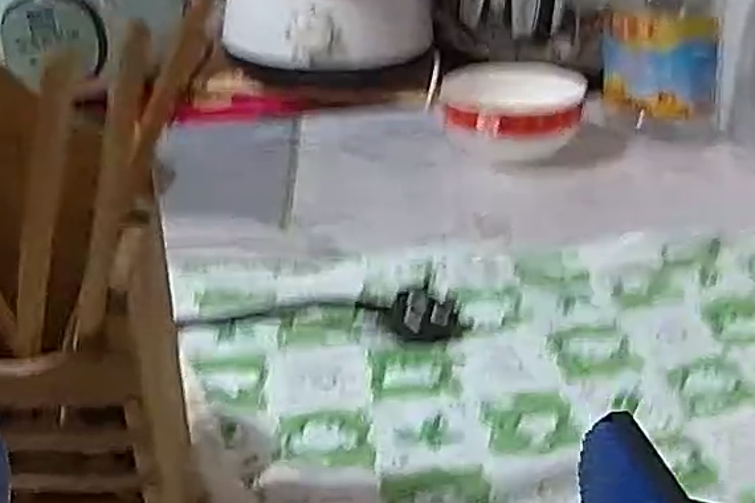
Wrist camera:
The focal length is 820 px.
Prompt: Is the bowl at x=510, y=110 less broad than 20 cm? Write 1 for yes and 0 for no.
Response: 1

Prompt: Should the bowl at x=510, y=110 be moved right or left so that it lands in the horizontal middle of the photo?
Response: left

